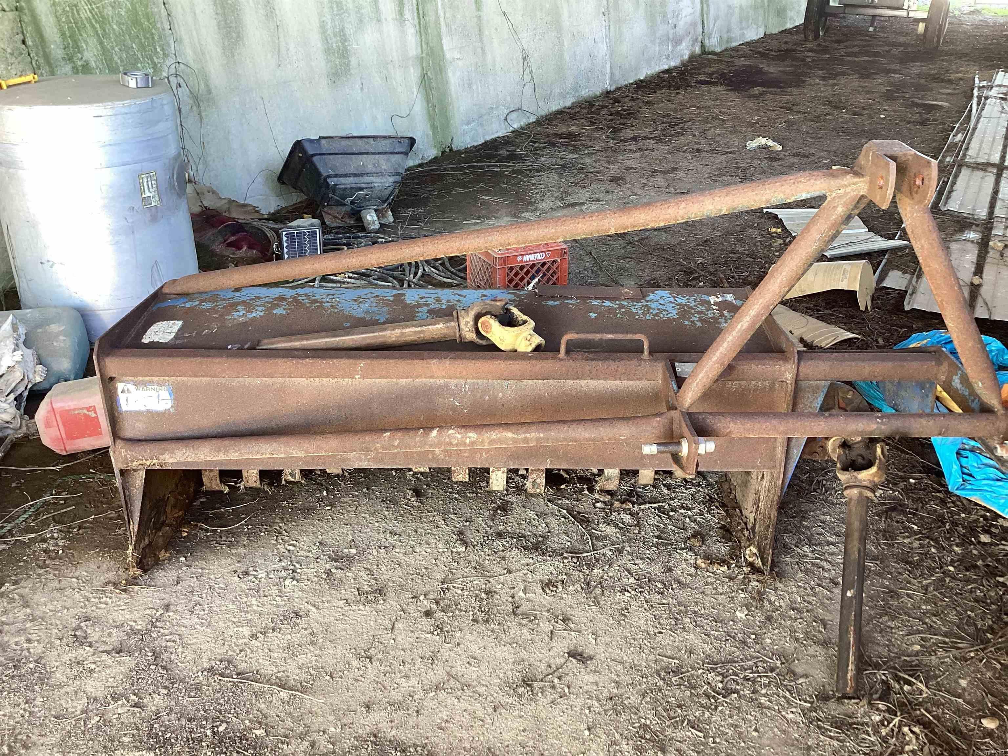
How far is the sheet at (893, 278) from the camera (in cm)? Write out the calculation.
Edges: (883, 280), (909, 284)
True size: about 12.5 cm
Apparent size = sqrt((909 - 883)^2 + (284 - 280)^2) = 26 px
Focal length: about 900 px
Distance from the camera = focal length * true size / apparent size = 900 * 12.5 / 26 = 432.7 cm
